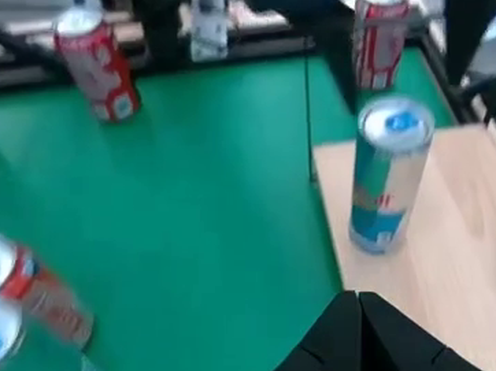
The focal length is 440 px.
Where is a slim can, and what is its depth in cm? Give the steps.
Position in the image: (398, 125)
Edge pixels: (354, 171), (419, 179)
Size in pixels = sqrt((419 - 354)**2 + (179 - 171)**2) = 65 px
True size ~ 4.9 cm
Distance = focal length * true size / size in pixels = 440 * 4.9 / 65 = 33.2 cm
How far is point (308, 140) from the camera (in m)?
0.548
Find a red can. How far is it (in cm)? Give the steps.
Position in the image: (87, 47)
Edge pixels: (72, 77), (119, 51)
Size in pixels = sqrt((119 - 72)**2 + (77 - 51)**2) = 54 px
True size ~ 6.2 cm
Distance = focal length * true size / size in pixels = 440 * 6.2 / 54 = 50.5 cm
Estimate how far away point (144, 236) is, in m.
0.469
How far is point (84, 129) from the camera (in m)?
0.562
